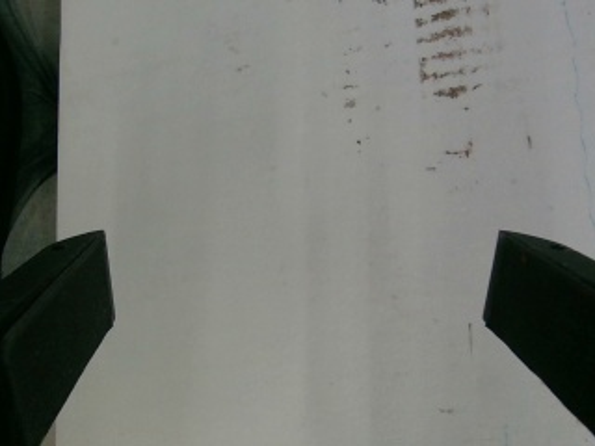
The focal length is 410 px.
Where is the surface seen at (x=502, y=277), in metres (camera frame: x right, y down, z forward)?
(0.046, 0.012, 0.095)

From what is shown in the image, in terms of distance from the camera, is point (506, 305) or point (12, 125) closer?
point (506, 305)

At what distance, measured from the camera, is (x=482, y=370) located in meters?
0.215

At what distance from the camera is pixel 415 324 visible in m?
0.219

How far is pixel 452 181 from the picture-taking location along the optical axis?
22.5 centimetres

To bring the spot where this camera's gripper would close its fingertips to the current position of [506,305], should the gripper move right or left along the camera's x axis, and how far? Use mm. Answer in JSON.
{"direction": "right", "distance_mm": 48}

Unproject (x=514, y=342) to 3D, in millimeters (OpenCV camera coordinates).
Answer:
(47, 26, 93)

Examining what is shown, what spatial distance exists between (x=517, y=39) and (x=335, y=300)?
172 millimetres

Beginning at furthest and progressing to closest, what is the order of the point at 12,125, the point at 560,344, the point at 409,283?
1. the point at 12,125
2. the point at 409,283
3. the point at 560,344

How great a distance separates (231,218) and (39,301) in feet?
0.555

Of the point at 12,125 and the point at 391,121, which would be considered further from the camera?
the point at 12,125

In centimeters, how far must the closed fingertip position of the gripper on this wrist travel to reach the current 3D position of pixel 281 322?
12.2

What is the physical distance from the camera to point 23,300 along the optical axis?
6.1 centimetres

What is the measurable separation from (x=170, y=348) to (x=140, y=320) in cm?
2.4

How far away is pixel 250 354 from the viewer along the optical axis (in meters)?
0.224

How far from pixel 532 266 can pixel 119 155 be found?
0.226 meters

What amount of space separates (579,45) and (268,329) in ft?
0.737

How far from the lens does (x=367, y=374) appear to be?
21.9cm

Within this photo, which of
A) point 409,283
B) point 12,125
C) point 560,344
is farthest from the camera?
point 12,125

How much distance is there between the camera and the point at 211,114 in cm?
23.8

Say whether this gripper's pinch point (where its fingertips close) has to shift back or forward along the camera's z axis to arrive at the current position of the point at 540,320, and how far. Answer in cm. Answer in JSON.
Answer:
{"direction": "back", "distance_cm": 2.8}

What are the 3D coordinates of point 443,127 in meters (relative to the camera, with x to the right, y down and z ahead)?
(0.079, -0.052, 0.228)

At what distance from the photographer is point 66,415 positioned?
22.8cm

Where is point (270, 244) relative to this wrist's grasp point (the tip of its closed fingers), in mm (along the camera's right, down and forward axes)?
(-14, 6, 116)

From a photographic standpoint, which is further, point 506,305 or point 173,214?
point 173,214

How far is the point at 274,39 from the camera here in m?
0.240
